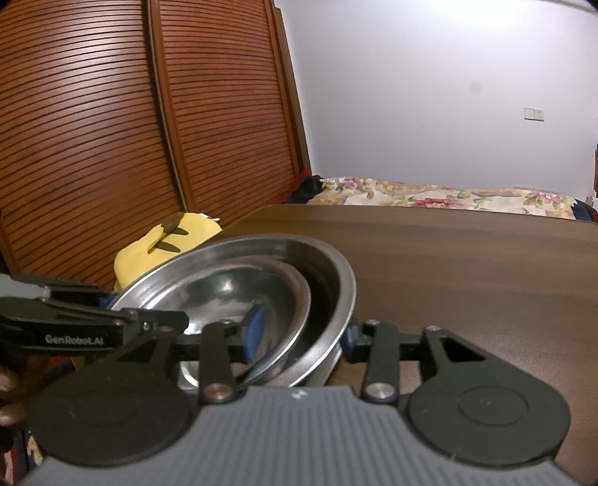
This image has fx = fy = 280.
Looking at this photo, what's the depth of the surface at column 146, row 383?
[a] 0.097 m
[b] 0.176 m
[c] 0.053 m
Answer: [c]
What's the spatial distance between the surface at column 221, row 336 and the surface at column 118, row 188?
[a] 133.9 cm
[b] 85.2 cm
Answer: [b]
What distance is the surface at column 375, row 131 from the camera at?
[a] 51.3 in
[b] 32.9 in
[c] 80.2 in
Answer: [c]
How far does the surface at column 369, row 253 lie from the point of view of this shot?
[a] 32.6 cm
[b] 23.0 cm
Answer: [a]
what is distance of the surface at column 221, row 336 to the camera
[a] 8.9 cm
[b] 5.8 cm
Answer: [a]
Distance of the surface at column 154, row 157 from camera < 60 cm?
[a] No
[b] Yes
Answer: [a]
